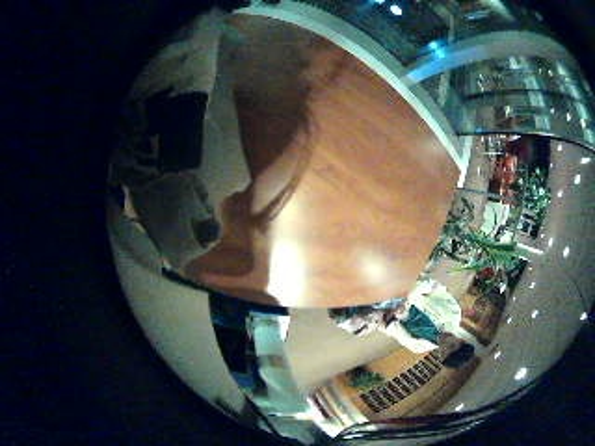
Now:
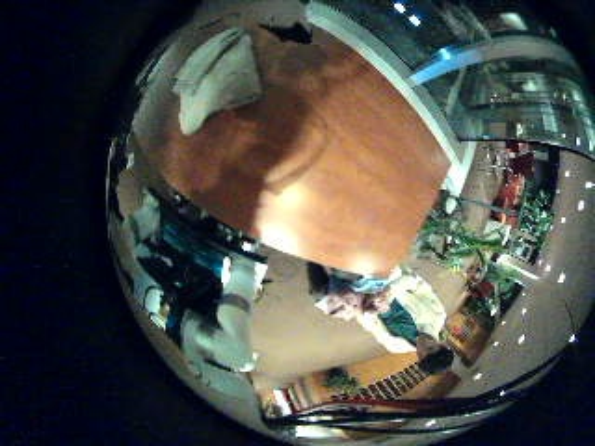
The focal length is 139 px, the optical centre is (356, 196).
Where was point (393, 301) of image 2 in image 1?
[411, 307]
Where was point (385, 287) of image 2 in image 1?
[403, 299]
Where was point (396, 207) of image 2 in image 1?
[413, 235]
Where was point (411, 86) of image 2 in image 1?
[408, 85]
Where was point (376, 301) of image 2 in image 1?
[397, 314]
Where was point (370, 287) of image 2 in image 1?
[389, 302]
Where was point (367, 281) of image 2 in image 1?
[385, 300]
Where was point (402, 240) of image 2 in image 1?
[419, 262]
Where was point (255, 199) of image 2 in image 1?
[263, 272]
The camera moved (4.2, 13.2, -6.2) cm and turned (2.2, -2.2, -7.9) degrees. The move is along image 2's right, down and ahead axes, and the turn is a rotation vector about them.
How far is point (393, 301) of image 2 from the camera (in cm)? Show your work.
In image 1: (411, 307)
Lens distortion: too large to triangulate
Depth by eye ≈ 77.0 cm
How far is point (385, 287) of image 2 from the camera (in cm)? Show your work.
In image 1: (403, 299)
Lens distortion: too large to triangulate
Depth by eye ≈ 70.6 cm
